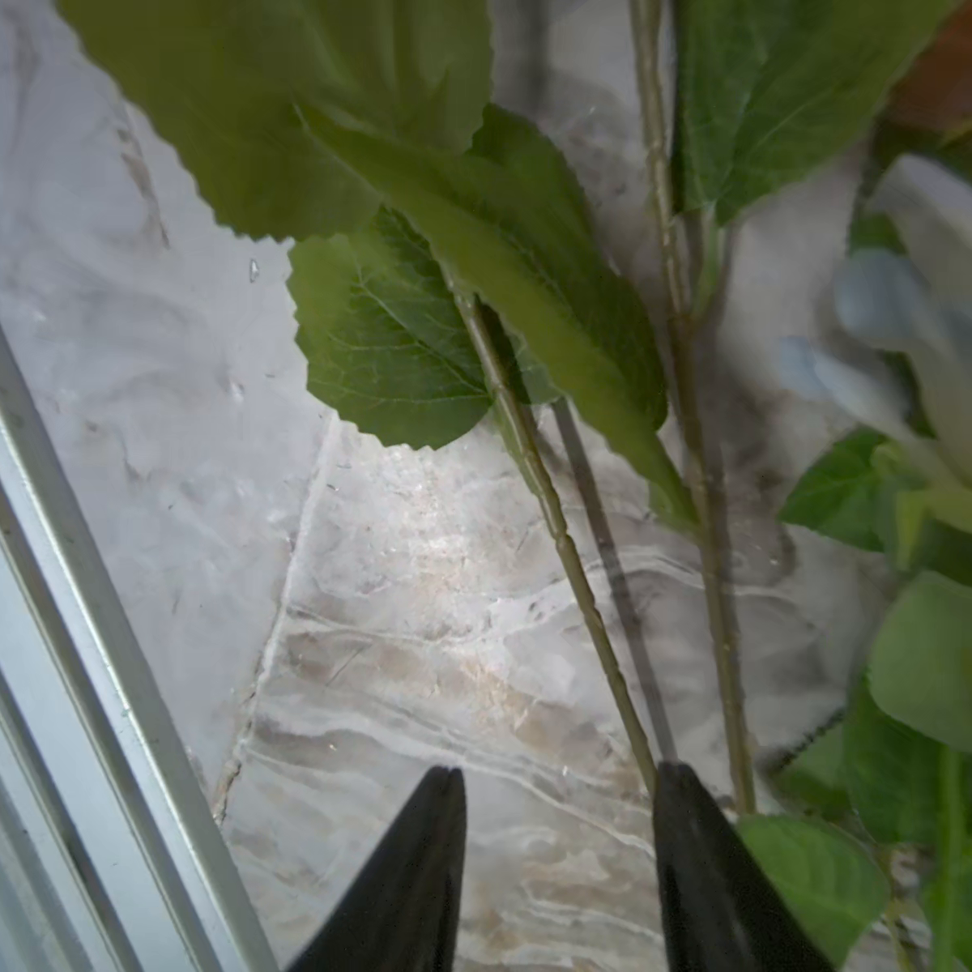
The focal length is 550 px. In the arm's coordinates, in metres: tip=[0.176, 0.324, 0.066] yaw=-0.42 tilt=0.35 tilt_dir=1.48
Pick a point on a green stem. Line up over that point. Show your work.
Green stem: at (579, 588)
Going straight down, the gripper lands at: (589, 650)
Gap right in the picture ≈ -0.002 m
Gap up in the picture ≈ 0.018 m
Picture right, in the arm's axes = (cos(yaw), sin(yaw)) = (cos(-0.42), sin(-0.42)) = (0.913, -0.408)
Picture up, in the arm's axes = (-sin(yaw), cos(yaw)) = (0.408, 0.913)
Move = gap right * picture right + gap up * picture up = -0.002 * (0.913, -0.408) + 0.018 * (0.408, 0.913) = (0.006, 0.017) m
New position = tip + move = (0.176, 0.324) + (0.006, 0.017) = (0.182, 0.341) m
Distance to move = sqrt(0.006^2 + 0.017^2) = 0.018 m
Lined up before moving (within 0.02 m)? 0.018 < 0.02, so yes
